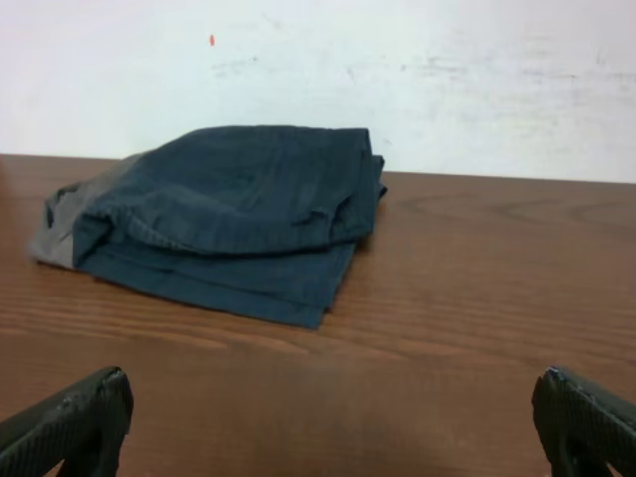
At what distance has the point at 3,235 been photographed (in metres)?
0.462

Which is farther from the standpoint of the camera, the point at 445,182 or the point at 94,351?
the point at 445,182

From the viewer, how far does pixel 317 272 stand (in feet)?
1.224

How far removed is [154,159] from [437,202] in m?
0.328

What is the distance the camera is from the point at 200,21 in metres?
0.524

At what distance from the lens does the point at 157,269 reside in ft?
1.237

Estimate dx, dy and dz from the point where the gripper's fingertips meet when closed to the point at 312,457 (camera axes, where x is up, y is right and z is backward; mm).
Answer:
(-95, -6, -156)

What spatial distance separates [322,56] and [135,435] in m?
0.449

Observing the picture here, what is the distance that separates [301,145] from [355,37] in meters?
0.151

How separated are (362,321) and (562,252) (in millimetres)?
237

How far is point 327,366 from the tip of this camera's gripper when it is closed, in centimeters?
22.2

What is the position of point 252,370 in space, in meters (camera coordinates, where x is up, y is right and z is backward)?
(-0.093, -0.046, -0.306)

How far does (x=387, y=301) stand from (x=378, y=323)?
1.18 inches

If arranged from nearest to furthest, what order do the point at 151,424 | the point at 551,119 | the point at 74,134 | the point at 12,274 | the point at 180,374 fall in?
the point at 151,424 → the point at 180,374 → the point at 12,274 → the point at 551,119 → the point at 74,134

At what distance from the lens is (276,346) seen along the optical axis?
326mm

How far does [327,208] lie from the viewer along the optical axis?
387 mm

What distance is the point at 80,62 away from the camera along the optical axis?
565mm

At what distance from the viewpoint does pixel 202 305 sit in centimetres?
36.1

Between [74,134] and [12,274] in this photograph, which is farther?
[74,134]

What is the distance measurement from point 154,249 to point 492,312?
0.294 metres

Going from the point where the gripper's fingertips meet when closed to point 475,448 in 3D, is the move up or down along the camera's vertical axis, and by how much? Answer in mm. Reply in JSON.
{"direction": "down", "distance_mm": 92}

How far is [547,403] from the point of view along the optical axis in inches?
3.53

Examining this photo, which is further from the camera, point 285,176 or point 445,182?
point 445,182

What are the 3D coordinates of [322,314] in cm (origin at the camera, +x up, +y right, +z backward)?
(-6.2, 0.4, -34.8)

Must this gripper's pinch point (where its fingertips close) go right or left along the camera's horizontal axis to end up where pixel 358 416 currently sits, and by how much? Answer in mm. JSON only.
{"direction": "right", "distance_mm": 23}

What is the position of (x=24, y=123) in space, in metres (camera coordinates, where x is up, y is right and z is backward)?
(0.162, -0.414, -0.618)

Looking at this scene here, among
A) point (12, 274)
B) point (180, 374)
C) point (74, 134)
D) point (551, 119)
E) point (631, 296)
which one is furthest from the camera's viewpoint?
point (74, 134)
